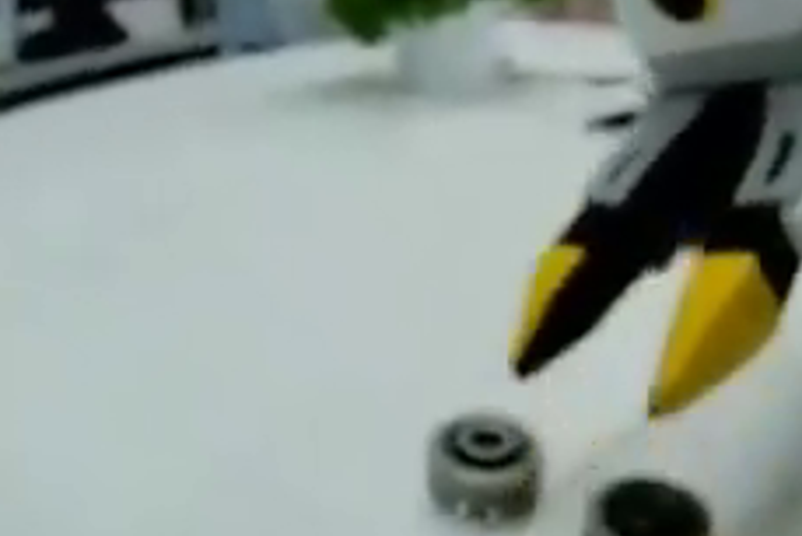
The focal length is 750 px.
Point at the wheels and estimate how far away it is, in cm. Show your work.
Pixel: (488, 467)
Opposite edges: (429, 467), (541, 467)
Apparent span = 541 − 429 = 112 px
Physical span ≈ 3.8 cm
Depth = focal length × physical span / apparent span = 750 × 3.8 / 112 = 25.4 cm
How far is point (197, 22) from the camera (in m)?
2.677
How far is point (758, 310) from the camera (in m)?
0.199
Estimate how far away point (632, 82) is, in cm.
106.1
